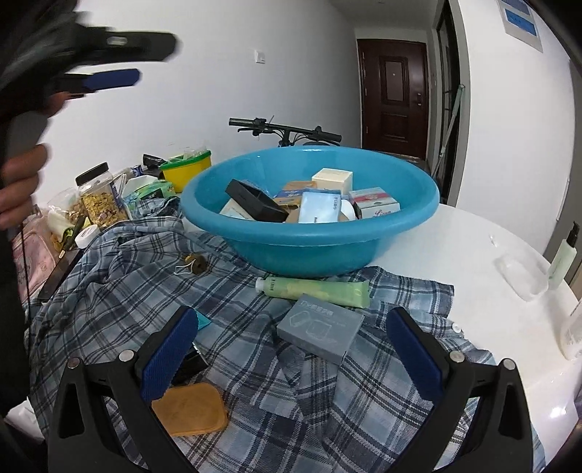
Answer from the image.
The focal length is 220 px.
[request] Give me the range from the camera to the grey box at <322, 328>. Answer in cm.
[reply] Roughly 17.8 cm.
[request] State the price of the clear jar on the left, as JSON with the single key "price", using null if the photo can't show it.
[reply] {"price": null}
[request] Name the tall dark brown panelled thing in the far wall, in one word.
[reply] Door
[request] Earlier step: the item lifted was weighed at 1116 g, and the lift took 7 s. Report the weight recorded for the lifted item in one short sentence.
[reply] The lifted item weighed 1116 g.
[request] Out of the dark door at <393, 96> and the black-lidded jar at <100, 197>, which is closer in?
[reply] I'd say the black-lidded jar.
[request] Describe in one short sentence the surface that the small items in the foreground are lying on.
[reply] They are lying on a rumpled, dark plaid cloth spread over a white table.
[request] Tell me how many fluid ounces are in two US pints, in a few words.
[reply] 32 US fluid ounces
